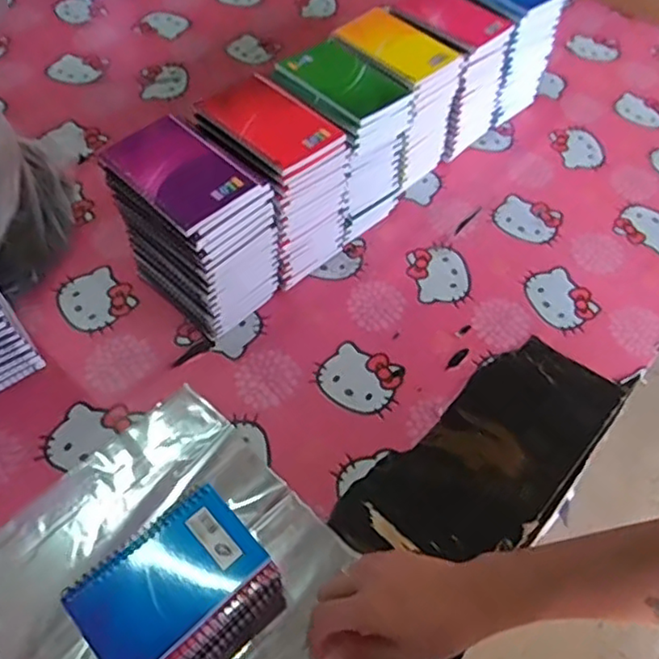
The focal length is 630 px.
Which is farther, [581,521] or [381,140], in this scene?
[581,521]

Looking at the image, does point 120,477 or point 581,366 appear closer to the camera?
point 120,477

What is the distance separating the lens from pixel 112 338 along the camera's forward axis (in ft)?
2.22

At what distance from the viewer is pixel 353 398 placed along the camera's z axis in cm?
64.1

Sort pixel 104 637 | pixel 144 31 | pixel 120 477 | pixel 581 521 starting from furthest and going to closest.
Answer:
pixel 581 521
pixel 144 31
pixel 120 477
pixel 104 637

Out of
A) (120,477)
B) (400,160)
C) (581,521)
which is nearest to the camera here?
(120,477)

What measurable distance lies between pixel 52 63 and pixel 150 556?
0.79 meters

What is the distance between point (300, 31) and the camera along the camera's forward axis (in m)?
1.03

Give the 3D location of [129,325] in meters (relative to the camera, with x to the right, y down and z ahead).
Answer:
(-0.213, -0.004, 0.684)

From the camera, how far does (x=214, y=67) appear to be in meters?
0.96

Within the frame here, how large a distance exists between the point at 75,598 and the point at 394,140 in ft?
1.76

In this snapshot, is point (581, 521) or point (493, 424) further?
point (581, 521)

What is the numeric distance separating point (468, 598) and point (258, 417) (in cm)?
26.2

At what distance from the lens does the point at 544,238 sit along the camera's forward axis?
778 millimetres

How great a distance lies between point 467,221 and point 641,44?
0.57m

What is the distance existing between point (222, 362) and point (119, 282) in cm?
16.3

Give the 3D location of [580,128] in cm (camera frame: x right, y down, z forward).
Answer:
(36.5, -29.2, 89.6)

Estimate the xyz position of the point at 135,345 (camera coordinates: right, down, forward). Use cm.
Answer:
(-20.3, 1.6, 67.0)

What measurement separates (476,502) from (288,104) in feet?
1.39

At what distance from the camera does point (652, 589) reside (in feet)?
1.37

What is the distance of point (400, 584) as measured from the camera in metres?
0.47

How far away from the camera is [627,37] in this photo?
1048mm

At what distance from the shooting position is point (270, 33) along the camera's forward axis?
1.03 meters
